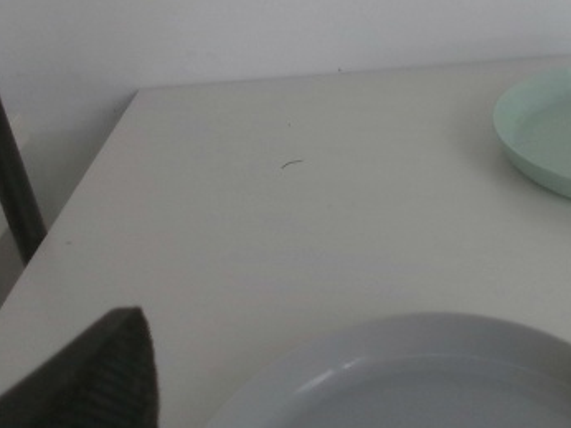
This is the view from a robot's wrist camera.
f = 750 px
Please tell me the depth of the grey bowl near (416, 389) as seen from the camera. A rough figure will do. Tell me briefly.
Answer: Approximately 33 cm.
Does the grey bowl near (416, 389) lie left or right of the jaws? Tell me briefly.
Answer: I'm going with right.
